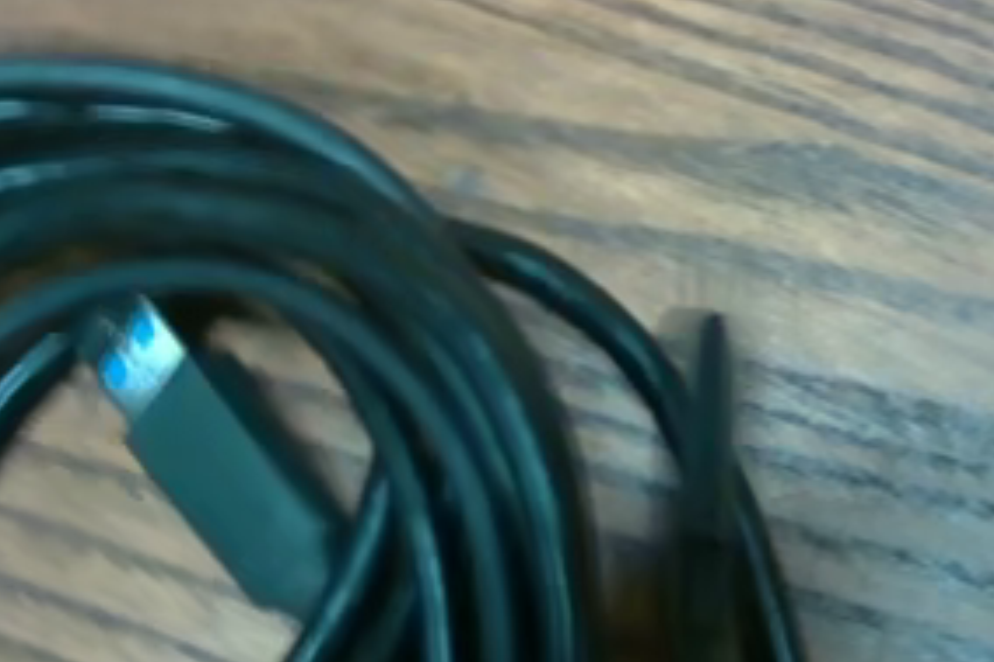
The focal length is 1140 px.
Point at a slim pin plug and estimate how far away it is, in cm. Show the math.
Pixel: (208, 439)
Opposite edges: (122, 312), (313, 593)
Apparent size = √((313 - 122)² + (593 - 312)²) = 340 px
Real size ≈ 3.9 cm
Depth = focal length · real size / apparent size = 1140 · 3.9 / 340 = 13.1 cm
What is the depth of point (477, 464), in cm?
11.0
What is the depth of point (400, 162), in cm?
13.4
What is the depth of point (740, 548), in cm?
11.5
